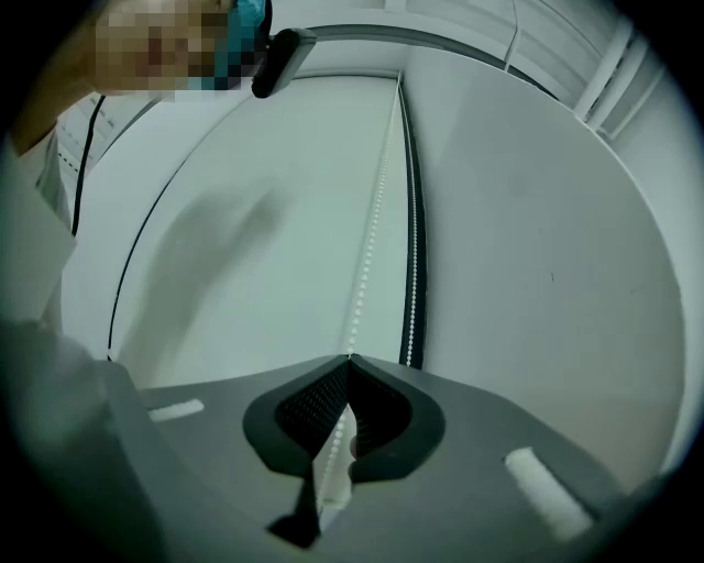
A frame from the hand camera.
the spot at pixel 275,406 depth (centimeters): 4.6
